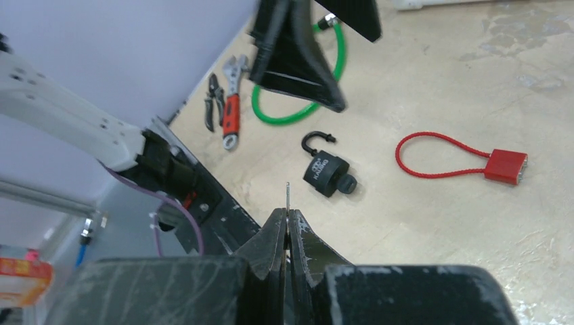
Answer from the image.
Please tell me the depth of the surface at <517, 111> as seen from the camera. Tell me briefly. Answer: 34.0 centimeters, roughly.
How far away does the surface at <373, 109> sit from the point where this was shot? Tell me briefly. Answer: Close to 44.5 centimeters.
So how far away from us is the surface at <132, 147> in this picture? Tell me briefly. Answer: The depth is 44.6 centimeters.
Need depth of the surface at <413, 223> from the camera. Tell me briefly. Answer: Approximately 35.2 centimeters.
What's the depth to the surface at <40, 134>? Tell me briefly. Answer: About 63.3 centimeters.
